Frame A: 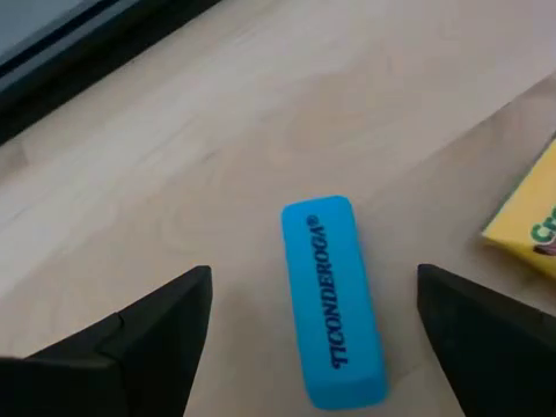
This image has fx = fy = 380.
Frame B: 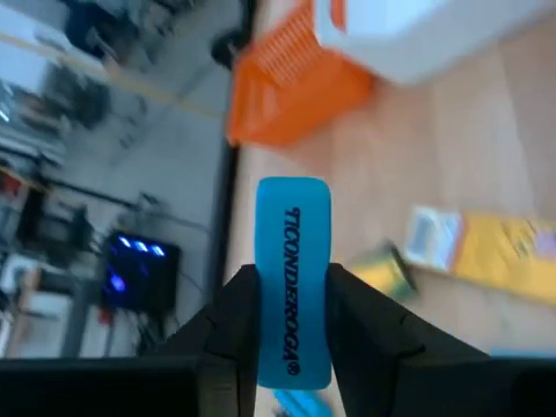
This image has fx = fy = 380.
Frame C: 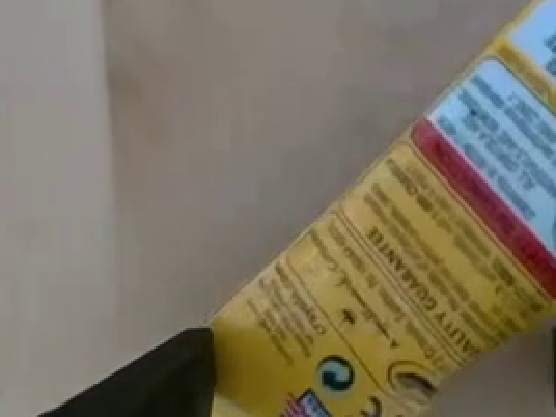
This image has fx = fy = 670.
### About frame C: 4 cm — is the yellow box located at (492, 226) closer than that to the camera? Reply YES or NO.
NO

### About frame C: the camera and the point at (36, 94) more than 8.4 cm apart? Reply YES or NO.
YES

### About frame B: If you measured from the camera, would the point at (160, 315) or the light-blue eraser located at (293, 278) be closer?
I'd say the light-blue eraser located at (293, 278).

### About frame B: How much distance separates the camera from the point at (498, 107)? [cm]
Its depth is about 23.9 cm.

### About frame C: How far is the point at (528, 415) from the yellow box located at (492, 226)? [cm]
Looks like 3.6 cm.

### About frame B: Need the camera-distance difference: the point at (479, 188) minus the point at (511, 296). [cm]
Looks like 3.0 cm.

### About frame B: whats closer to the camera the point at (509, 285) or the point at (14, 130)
It's the point at (509, 285).

